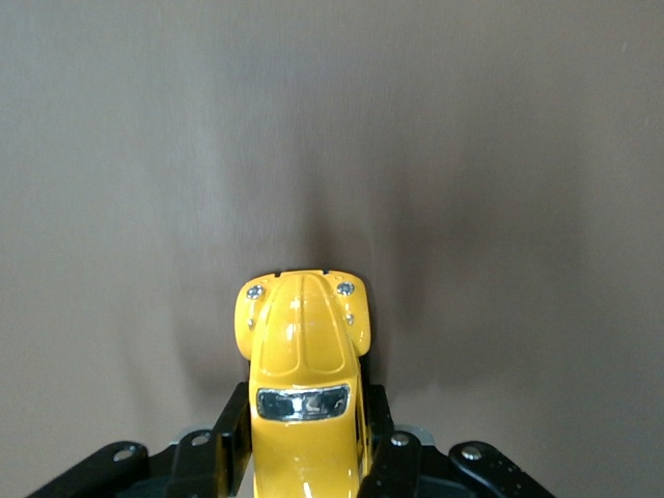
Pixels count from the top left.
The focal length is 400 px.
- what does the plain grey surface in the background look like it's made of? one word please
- metal
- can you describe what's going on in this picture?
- a shiny yellow toy car is held between the black fingers of a gripper at the bottom of the view. behind it is a plain grey, brushed-looking surface with soft shadows and reflections.
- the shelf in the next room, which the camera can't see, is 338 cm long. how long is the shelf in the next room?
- the shelf in the next room is 338 cm long.
- What is the true 3D distance from the yellow beetle car at (x=304, y=367) to the point at (x=73, y=412) in millimetres? No need to be exact. Use a full sentence.
- A string stretched from the yellow beetle car at (x=304, y=367) to the point at (x=73, y=412) would measure 104 millimetres.
- What's the camera depth reading for the point at (x=73, y=412) in millimetres? No need to be exact. Use a full sentence.
- The camera depth at the point at (x=73, y=412) is 157 millimetres.
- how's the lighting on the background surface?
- soft and dim, with blurry reflections
- Which is closer to the camera if you compare the point at (x=446, y=214) and the yellow beetle car at (x=304, y=367)? Use a full sentence.
- Comparing the point at (x=446, y=214) with the yellow beetle car at (x=304, y=367), the nearer to the camera is the yellow beetle car at (x=304, y=367).
